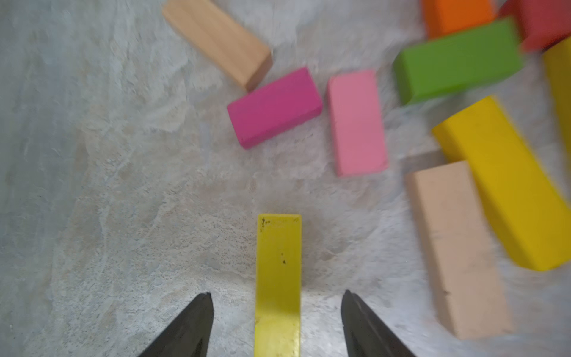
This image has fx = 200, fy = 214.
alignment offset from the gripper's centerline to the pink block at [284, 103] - right 0.004 metres / up 0.075 metres
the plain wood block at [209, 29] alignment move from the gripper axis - left 0.048 metres / up 0.118 metres
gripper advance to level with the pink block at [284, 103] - 0.074 metres
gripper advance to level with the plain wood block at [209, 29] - 0.109 metres
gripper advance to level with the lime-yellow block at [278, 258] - 0.027 metres
